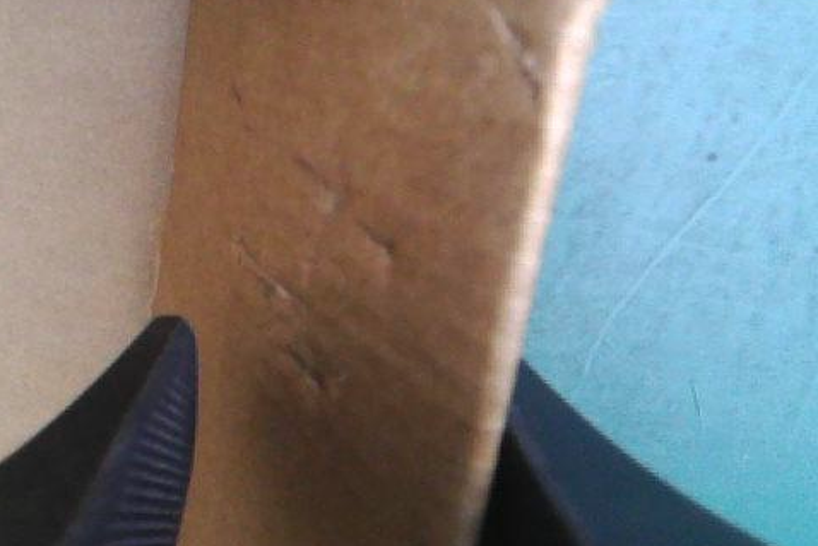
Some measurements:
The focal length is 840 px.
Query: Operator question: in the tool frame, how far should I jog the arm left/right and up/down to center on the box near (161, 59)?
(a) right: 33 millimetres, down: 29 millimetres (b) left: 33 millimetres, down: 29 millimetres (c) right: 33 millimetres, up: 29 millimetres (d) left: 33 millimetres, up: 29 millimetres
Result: d
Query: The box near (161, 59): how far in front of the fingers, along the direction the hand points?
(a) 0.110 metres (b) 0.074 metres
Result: b
